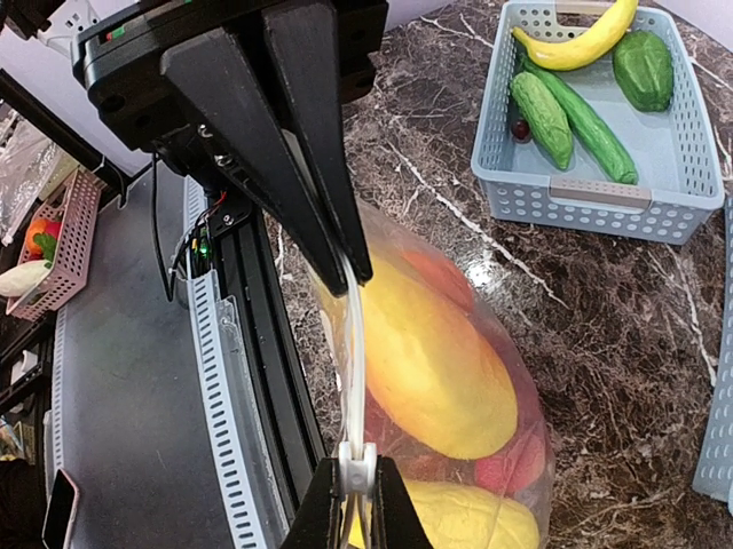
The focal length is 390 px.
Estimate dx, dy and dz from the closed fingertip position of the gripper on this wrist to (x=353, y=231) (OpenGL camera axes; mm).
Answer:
(-1, 63, -7)

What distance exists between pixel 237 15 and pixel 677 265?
36.8cm

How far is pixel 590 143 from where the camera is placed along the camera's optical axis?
1.076 feet

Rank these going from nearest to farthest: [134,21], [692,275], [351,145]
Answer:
[134,21] < [692,275] < [351,145]

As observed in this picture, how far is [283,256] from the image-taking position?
437 millimetres

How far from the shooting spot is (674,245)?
27.3cm

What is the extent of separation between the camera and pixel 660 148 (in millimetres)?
310

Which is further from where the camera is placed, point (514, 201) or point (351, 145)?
point (351, 145)

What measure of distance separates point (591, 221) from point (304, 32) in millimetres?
299

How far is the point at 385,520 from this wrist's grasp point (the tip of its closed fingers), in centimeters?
3.0

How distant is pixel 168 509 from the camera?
349 mm

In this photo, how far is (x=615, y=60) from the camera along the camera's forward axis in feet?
1.066

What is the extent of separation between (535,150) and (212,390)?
0.429 meters

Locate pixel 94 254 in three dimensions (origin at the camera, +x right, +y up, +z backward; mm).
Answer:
(-494, 40, -630)

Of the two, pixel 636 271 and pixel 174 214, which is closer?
pixel 636 271

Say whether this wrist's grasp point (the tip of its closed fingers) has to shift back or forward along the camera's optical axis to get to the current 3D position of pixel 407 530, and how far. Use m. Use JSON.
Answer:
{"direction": "back", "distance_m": 0.032}

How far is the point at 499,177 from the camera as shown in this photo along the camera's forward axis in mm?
279

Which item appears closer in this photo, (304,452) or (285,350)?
(304,452)

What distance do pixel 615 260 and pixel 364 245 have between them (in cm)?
29.6

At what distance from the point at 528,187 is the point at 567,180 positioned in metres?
0.031

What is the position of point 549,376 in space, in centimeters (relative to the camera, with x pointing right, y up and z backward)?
(15.4, -8.1, -28.0)

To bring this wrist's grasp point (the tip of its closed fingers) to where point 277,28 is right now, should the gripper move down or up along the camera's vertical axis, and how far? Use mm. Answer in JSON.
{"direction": "up", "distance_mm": 115}

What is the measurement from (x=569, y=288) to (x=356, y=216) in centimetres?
27.4

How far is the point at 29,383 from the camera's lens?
0.534 metres

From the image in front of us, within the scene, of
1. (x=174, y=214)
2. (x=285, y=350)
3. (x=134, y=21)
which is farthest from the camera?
(x=174, y=214)

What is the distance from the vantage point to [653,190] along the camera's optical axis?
22.2cm

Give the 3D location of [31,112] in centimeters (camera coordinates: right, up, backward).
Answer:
(-55.9, 28.2, -47.5)
